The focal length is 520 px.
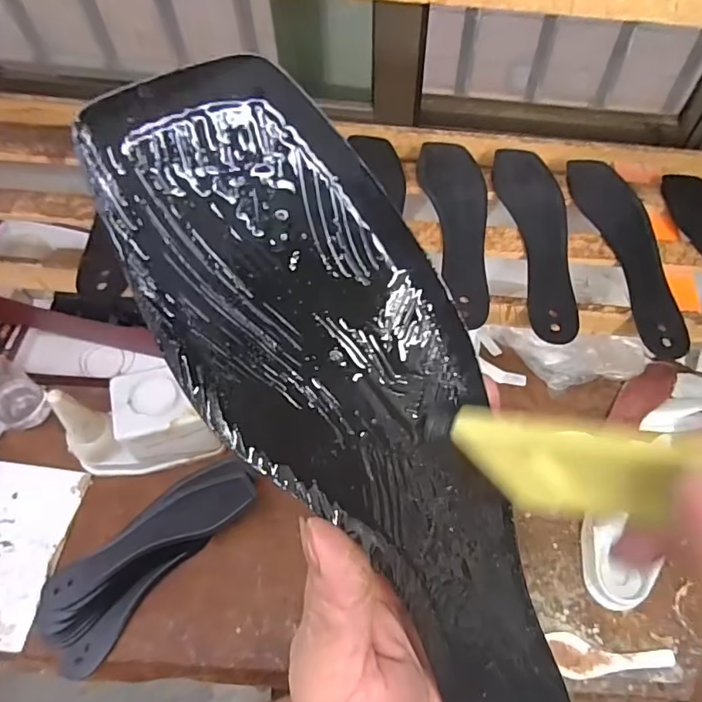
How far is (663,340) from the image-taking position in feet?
1.576

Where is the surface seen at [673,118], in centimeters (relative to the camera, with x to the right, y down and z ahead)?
(46.3, -33.0, 72.5)

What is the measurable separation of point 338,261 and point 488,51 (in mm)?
766

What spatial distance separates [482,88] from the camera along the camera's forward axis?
0.801 meters

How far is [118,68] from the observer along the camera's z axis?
86.4 centimetres

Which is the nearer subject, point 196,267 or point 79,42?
point 196,267

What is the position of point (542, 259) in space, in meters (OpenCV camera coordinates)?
(0.204, -0.095, 0.535)

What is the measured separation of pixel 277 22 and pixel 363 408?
694 millimetres

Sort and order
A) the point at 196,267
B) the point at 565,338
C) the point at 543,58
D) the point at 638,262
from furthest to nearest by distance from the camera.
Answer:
the point at 543,58
the point at 638,262
the point at 565,338
the point at 196,267

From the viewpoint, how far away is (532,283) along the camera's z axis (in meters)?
0.526

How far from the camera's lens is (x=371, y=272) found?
0.488 ft

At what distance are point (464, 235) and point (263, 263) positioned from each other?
45.1 centimetres

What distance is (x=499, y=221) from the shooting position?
1.887 feet

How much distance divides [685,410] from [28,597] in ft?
3.245

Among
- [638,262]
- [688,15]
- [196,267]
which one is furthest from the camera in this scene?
[638,262]

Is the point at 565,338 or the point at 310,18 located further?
the point at 310,18

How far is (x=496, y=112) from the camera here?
792 mm

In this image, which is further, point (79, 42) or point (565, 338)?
point (79, 42)

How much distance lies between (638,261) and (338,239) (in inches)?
19.59

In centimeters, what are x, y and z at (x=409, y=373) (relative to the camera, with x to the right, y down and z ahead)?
(1.8, 0.7, 15.3)

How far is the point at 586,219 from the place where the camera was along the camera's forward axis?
1.865ft

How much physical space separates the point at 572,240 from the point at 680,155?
22.8 cm

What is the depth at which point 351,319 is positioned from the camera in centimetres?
15.0
